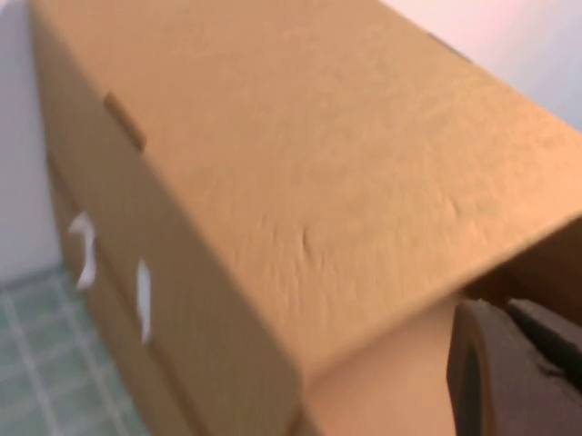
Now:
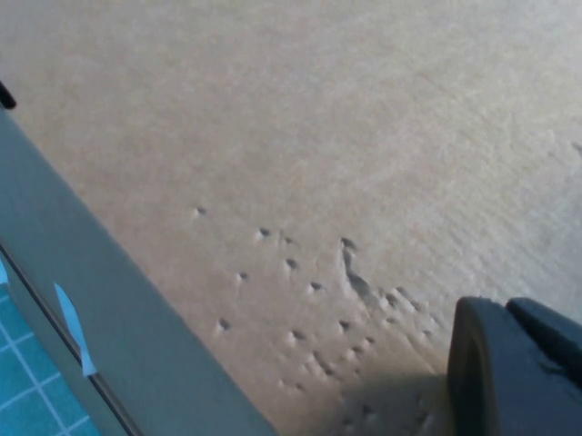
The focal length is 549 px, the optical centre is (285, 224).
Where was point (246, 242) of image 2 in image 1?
[251, 229]
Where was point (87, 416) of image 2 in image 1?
[131, 398]
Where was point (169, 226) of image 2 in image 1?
[214, 217]
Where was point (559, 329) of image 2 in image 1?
on the gripper
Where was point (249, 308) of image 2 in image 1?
[248, 257]
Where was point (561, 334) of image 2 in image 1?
on the gripper
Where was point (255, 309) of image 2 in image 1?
[251, 257]
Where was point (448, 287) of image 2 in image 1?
[353, 261]
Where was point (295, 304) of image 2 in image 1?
[271, 258]
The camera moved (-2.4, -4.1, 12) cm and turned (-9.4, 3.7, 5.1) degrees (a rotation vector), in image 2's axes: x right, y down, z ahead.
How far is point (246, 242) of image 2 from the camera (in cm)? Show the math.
Same point in image 1: (251, 229)
Lens distortion: small
Without the rotation = (251, 229) rotated by (9.4, -3.7, -5.1) degrees = (211, 143)
Parallax in y = 143 - 242 = -99 px
Pixels from centre = 143 - 224 = -81 px
Depth = (focal length * move down - pixels from centre * move ahead) / parallax = (549 * (-4.1) - (-81) * 12) / (-99) = (-2250.9 - (-972)) / (-99) = -1278.9 / (-99) = 12.9 cm
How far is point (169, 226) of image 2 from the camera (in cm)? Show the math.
Same point in image 1: (214, 217)
Lens distortion: small
Without the rotation = (214, 217) rotated by (9.4, -3.7, -5.1) degrees = (172, 134)
Parallax in y = 134 - 226 = -92 px
Pixels from centre = 134 - 224 = -90 px
Depth = (focal length * move down - pixels from centre * move ahead) / parallax = (549 * (-4.1) - (-90) * 12) / (-92) = (-2250.9 - (-1080)) / (-92) = -1170.9 / (-92) = 12.7 cm
